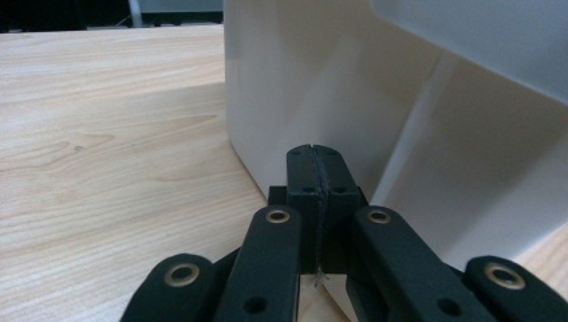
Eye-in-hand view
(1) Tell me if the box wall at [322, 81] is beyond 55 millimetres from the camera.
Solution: yes
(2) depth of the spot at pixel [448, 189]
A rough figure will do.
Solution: 72 millimetres
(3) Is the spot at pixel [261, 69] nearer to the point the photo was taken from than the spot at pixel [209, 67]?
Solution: yes
